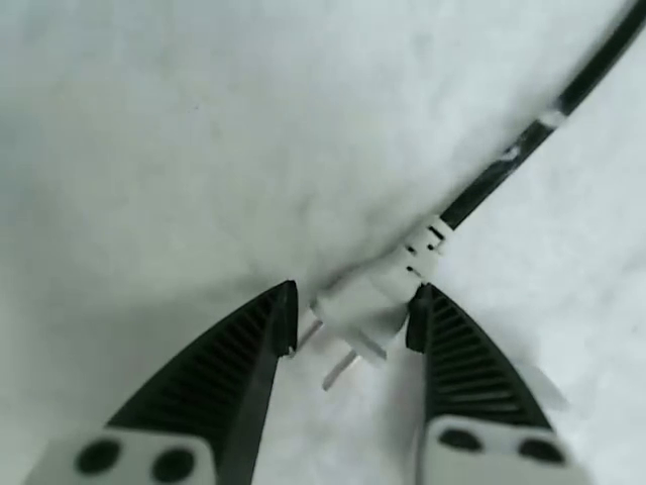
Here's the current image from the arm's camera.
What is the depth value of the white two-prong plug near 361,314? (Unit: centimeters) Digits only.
12.7
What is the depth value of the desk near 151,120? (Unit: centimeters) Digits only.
12.5
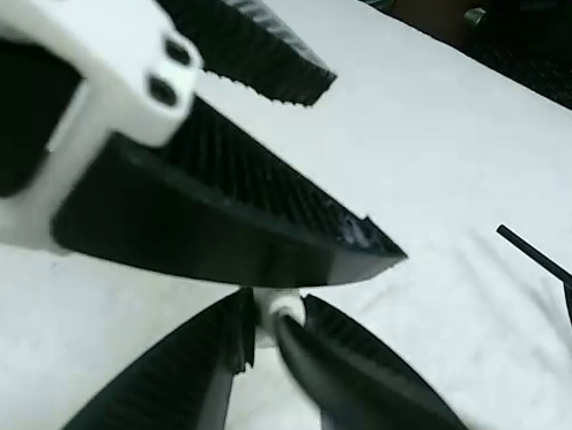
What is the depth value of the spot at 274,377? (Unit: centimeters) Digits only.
23.3
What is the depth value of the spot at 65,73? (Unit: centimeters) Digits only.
6.5
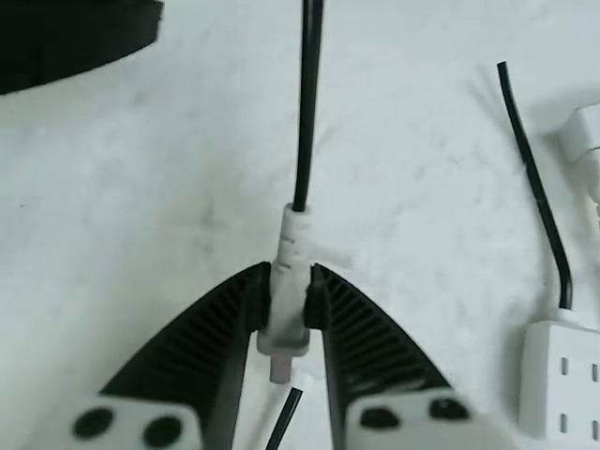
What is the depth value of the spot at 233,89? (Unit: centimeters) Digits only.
25.5
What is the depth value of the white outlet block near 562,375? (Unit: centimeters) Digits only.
17.3
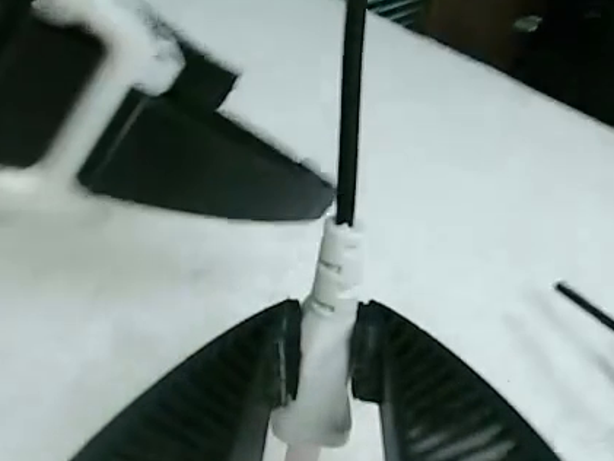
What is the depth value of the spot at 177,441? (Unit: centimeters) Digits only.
9.4
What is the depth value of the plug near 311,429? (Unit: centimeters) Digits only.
13.8
